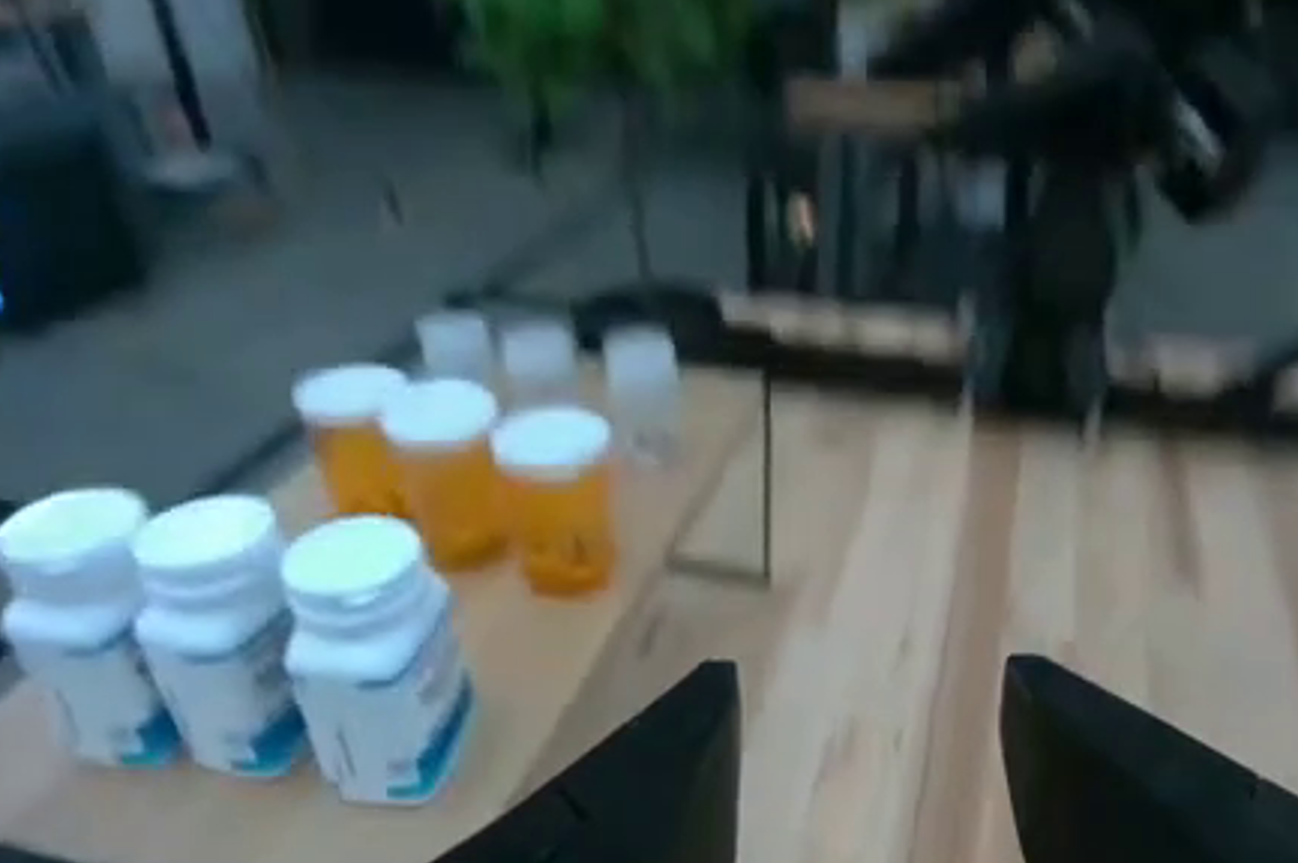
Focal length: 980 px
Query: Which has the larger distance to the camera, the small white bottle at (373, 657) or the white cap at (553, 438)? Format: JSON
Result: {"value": "white cap"}
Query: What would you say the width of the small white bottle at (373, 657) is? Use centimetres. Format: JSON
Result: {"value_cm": 4.6}
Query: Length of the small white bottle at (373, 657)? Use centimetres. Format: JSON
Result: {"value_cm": 9.1}
